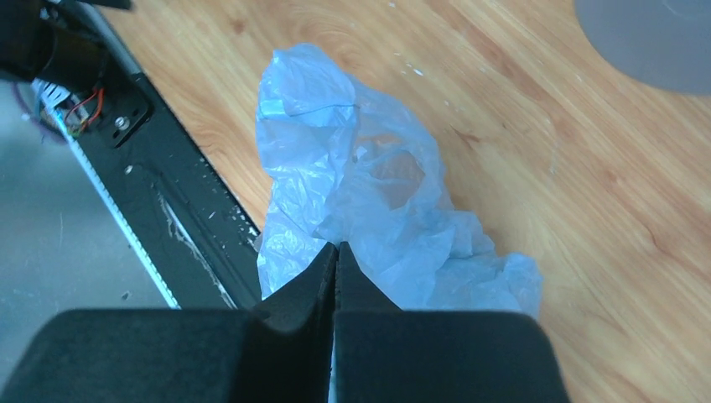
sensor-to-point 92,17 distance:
0.429 m
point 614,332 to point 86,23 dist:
0.626 m
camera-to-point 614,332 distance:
0.271 m
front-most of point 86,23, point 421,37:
point 421,37
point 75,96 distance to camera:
0.424 m
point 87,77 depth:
0.390 m
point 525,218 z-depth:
0.292 m
